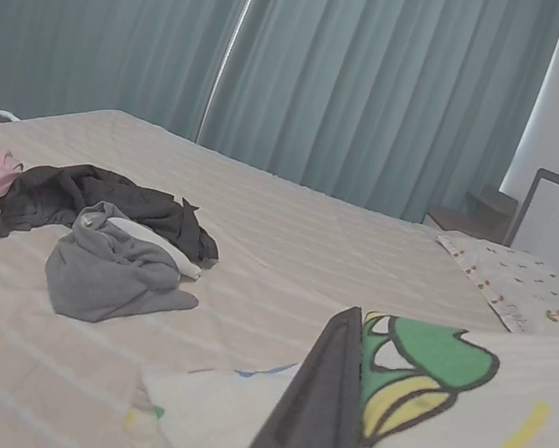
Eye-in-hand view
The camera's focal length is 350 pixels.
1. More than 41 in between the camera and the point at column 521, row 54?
Yes
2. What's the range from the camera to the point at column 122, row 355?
About 464 mm
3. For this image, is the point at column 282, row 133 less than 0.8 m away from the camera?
No
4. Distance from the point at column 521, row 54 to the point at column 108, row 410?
About 2070 mm
